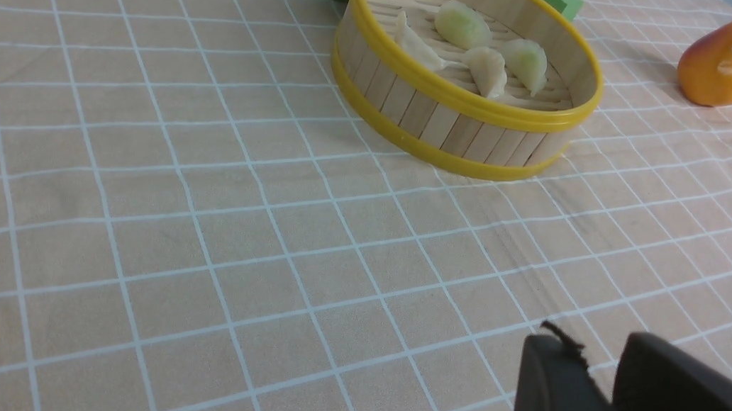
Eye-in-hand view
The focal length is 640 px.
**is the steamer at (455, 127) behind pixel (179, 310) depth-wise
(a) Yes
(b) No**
(a) Yes

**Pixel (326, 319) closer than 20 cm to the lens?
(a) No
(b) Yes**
(a) No

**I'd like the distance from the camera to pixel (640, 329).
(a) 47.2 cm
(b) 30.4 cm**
(a) 47.2 cm

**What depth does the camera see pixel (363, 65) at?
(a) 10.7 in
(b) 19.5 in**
(b) 19.5 in

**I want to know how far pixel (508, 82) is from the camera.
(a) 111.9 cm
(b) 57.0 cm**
(b) 57.0 cm

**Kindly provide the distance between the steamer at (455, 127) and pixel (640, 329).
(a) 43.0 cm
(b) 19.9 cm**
(b) 19.9 cm

